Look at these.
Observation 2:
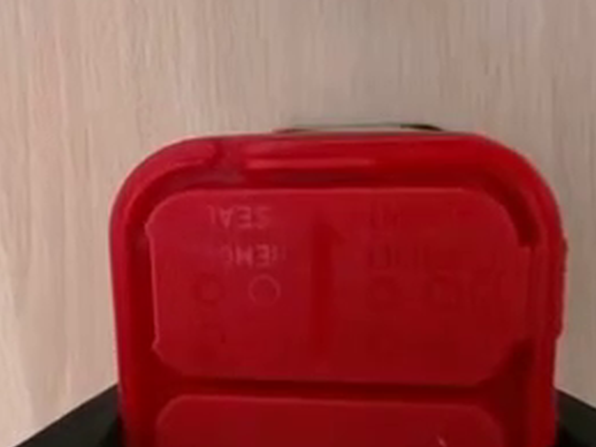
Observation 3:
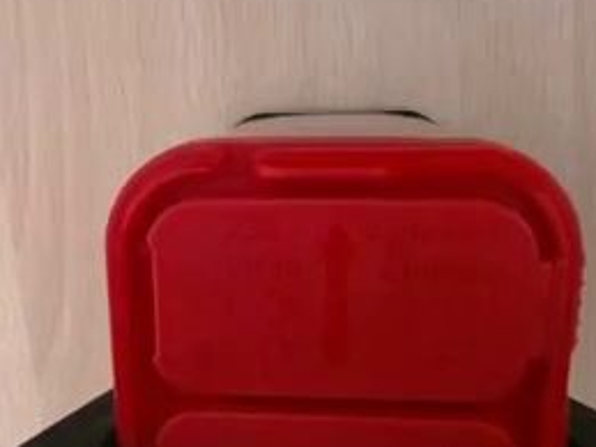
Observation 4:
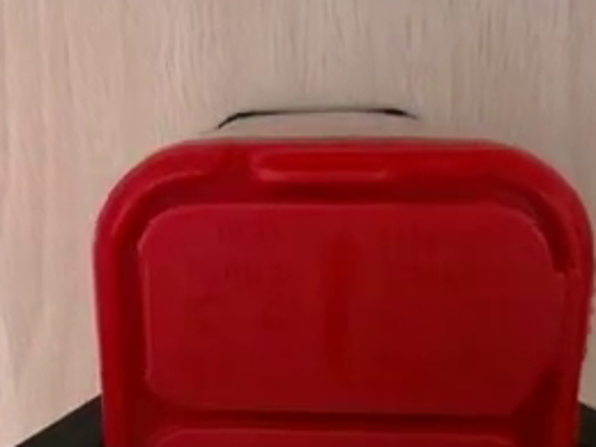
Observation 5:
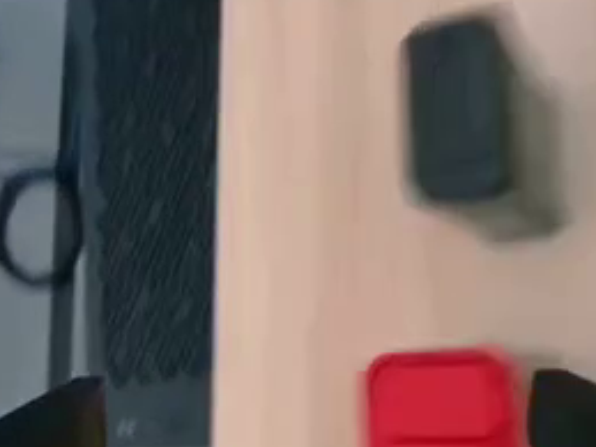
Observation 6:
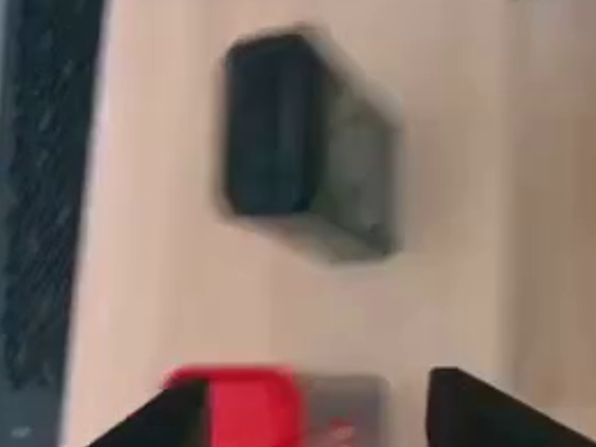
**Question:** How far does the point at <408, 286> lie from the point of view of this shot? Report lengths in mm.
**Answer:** ~281 millimetres

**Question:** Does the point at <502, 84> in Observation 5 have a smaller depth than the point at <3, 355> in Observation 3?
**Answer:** no

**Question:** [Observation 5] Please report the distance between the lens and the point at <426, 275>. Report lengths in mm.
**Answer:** ~308 millimetres

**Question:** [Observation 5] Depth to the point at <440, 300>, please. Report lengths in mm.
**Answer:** ~304 millimetres

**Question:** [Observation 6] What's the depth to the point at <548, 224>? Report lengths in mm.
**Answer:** ~408 millimetres

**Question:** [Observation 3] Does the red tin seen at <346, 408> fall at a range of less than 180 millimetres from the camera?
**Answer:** yes

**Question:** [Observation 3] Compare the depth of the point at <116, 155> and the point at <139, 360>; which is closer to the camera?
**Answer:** the point at <139, 360>

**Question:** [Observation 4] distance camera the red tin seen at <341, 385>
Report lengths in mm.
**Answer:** ~72 millimetres

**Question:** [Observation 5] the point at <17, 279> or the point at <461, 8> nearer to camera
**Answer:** the point at <461, 8>

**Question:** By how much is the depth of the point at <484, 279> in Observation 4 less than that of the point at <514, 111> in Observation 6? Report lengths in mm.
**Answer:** 211 millimetres

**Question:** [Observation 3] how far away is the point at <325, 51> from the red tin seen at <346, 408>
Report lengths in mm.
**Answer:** ~92 millimetres

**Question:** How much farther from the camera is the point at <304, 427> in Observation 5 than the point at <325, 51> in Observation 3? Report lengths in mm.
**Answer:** 171 millimetres

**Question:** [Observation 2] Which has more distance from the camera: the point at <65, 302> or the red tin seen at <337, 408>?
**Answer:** the point at <65, 302>

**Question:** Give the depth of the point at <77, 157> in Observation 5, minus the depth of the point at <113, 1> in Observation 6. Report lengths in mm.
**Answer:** 1234 millimetres

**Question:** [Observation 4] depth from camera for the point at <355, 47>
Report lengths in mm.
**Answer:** ~147 millimetres

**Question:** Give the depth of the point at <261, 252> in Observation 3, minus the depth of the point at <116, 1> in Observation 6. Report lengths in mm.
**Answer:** -301 millimetres

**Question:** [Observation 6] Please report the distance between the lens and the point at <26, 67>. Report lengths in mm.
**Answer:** ~812 millimetres

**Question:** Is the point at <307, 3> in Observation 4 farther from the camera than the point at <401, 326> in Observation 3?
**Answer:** yes

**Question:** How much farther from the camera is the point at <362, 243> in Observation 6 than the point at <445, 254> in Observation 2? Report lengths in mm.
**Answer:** 185 millimetres

